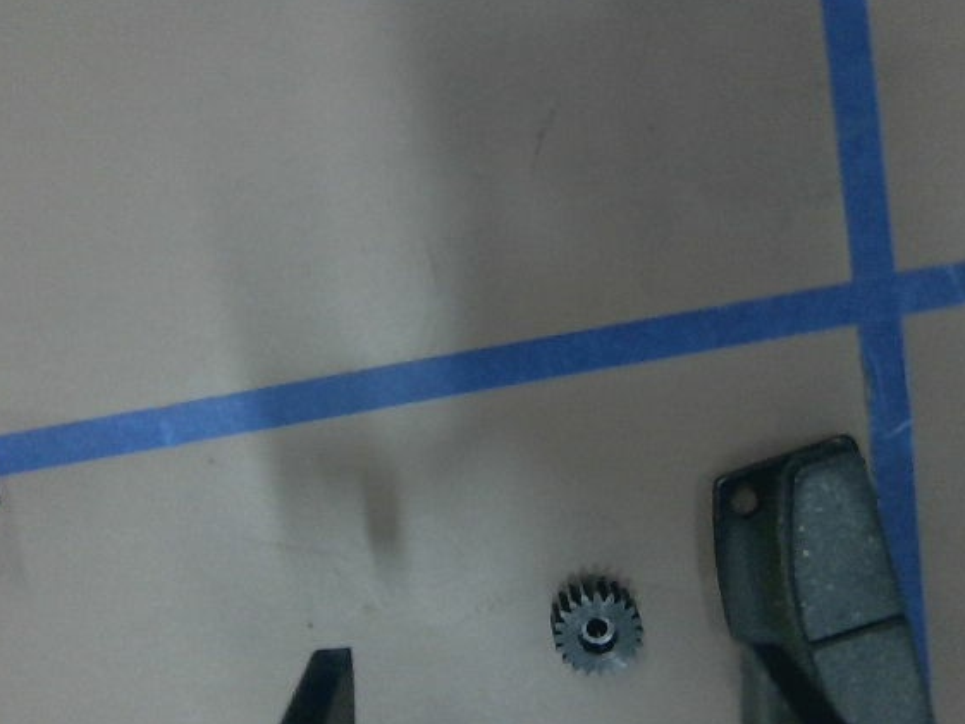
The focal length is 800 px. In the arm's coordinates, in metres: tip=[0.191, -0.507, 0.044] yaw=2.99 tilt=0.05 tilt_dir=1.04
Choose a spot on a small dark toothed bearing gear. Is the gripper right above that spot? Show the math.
Small dark toothed bearing gear: at (594, 613)
Spot straight below the gripper: (535, 594)
Gap right in the picture ≈ 0.015 m
Gap up in the picture ≈ -0.004 m
Picture right, in the arm's axes = (cos(yaw), sin(yaw)) = (cos(2.99), sin(2.99)) = (-0.989, 0.151)
Picture up, in the arm's axes = (-sin(yaw), cos(yaw)) = (-0.151, -0.989)
Move = gap right × picture right + gap up × picture up = 0.015 × (-0.989, 0.151) + (-0.004) × (-0.151, -0.989) = (-0.014, 0.006) m
Goal = tip + move = (0.191, -0.507) + (-0.014, 0.006) = (0.177, -0.501) m
Distance to move = √((-0.014)² + 0.006²) = 0.015 m
Lined up (within 0.02 m)? 0.015 < 0.02, so yes
